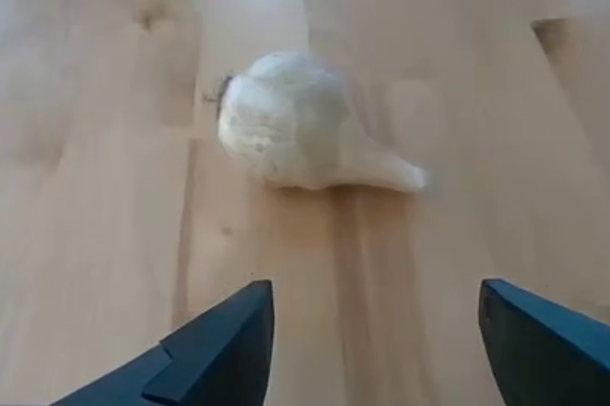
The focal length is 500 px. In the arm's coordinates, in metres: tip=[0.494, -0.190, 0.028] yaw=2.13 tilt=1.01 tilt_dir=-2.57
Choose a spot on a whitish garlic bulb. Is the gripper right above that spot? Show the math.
Whitish garlic bulb: pixel (298, 121)
Going straight down, the gripper lands at: (370, 358)
Gap right in the picture ~ -0.019 m
Gap up in the picture ~ 0.058 m
Picture right, in the arm's axes = (cos(yaw), sin(yaw)) = (cos(2.13), sin(2.13)) = (-0.531, 0.848)
Picture up, in the arm's axes = (-sin(yaw), cos(yaw)) = (-0.848, -0.531)
Move = gap right * picture right + gap up * picture up = -0.019 * (-0.531, 0.848) + 0.058 * (-0.848, -0.531) = (-0.039, -0.047) m
Target = tip + move = (0.494, -0.190) + (-0.039, -0.047) = (0.455, -0.237) m
Length of the move = sqrt((-0.039)**2 + (-0.047)**2) = 0.061 m
Lined up (within 0.02 m)? 0.061 >= 0.02, so no
